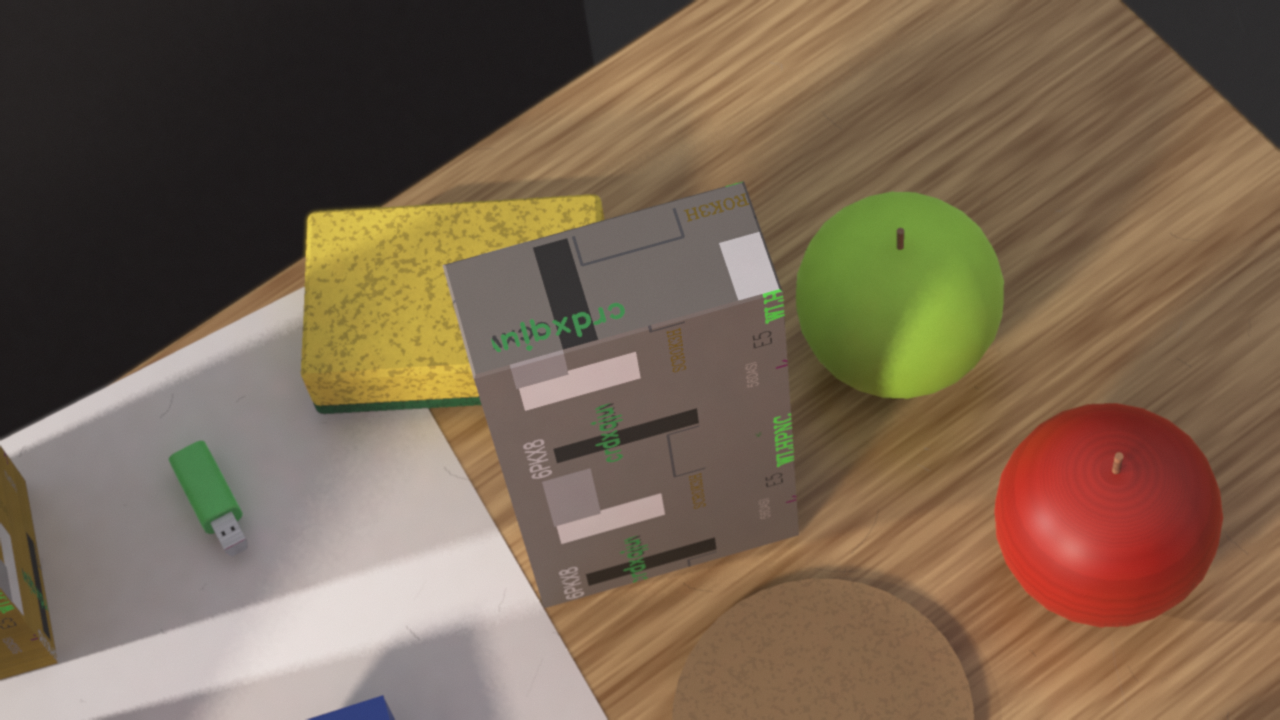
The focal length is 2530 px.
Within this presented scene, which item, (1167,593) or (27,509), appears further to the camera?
(27,509)

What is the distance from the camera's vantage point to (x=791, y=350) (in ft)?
2.887

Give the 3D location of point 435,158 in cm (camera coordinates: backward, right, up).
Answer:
(-157.6, -12.7, 12.5)

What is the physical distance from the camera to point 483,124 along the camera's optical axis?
1582 millimetres

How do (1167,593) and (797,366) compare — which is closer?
(1167,593)

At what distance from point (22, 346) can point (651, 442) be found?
78.1cm

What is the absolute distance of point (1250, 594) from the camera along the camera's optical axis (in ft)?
2.705

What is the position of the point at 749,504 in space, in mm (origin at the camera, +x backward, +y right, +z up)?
(-814, 35, -46)

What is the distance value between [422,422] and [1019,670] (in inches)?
8.72

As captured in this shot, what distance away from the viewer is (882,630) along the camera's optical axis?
825 millimetres

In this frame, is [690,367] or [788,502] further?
[788,502]

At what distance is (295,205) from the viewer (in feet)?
4.981

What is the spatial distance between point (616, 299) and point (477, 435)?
0.606 feet

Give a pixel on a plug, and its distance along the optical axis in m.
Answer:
(209,495), 0.859 m

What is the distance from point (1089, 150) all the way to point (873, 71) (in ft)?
0.278

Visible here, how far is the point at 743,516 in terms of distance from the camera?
32.33 inches

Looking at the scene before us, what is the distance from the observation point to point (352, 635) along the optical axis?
84.3cm

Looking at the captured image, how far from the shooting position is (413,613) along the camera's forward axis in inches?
33.27
